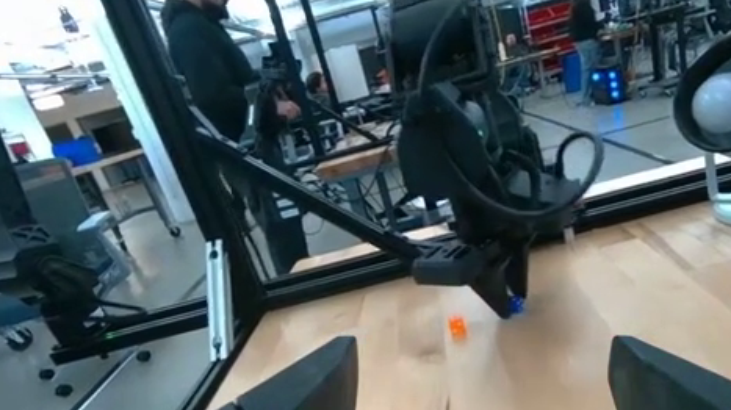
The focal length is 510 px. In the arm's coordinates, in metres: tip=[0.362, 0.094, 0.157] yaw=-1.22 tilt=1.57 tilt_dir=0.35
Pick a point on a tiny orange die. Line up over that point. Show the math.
Tiny orange die: pixel (456, 326)
Going straight down, the gripper lands: below the image
Error right in the image ≈ -0.040 m
Error up in the image ≈ 0.338 m
Image right, in the arm's axes = (cos(yaw), sin(yaw)) = (cos(-1.22), sin(-1.22)) = (0.344, -0.939)
Image up, in the arm's axes = (-sin(yaw), cos(yaw)) = (0.939, 0.344)
Move = error right · image right + error up · image up = -0.040 · (0.344, -0.939) + 0.338 · (0.939, 0.344) = (0.304, 0.154) m
Target = tip + move = (0.362, 0.094) + (0.304, 0.154) = (0.666, 0.248) m
Distance to move = √(0.304² + 0.154²) = 0.341 m
Already lined up (within 0.02 m)? 0.341 ≥ 0.02, so no
